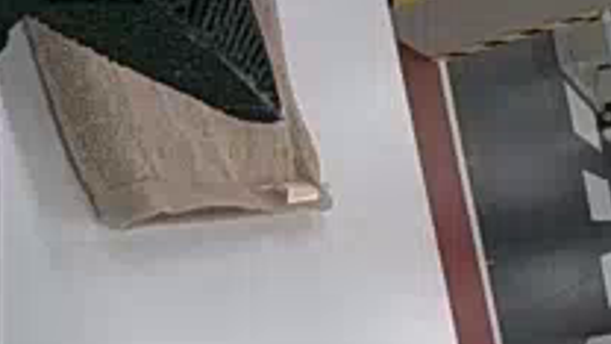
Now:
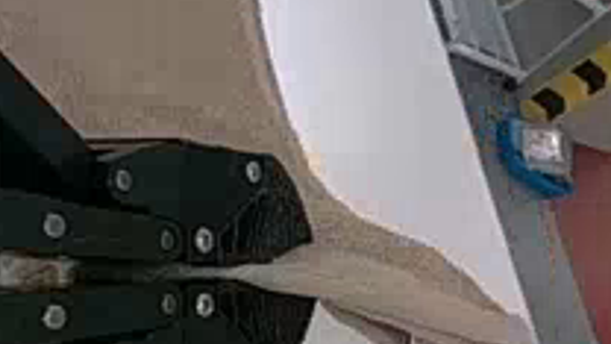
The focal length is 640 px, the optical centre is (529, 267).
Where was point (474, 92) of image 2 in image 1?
out of view
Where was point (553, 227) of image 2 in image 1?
hidden
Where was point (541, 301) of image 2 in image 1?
hidden
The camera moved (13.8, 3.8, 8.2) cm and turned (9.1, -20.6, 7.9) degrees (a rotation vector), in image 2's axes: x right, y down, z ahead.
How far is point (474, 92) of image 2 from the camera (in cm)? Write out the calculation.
Same point in image 1: out of view, so can't triangulate
Estimated depth ≈ 219.7 cm
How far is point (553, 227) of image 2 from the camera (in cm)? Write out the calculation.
Same point in image 1: hidden, so can't triangulate
Estimated depth ≈ 237.4 cm
